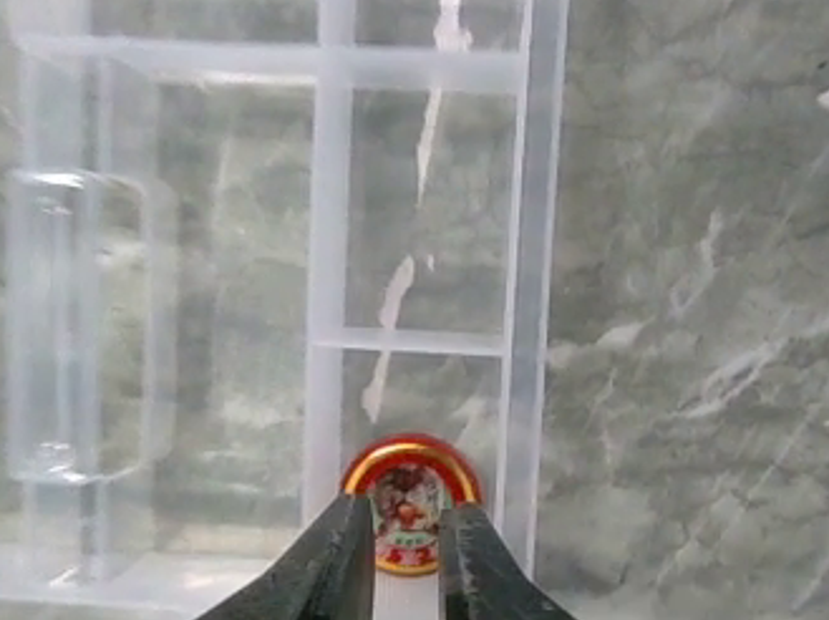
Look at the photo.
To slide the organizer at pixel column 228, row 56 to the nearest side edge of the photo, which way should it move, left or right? Left
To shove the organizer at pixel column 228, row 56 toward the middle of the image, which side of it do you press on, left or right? Left
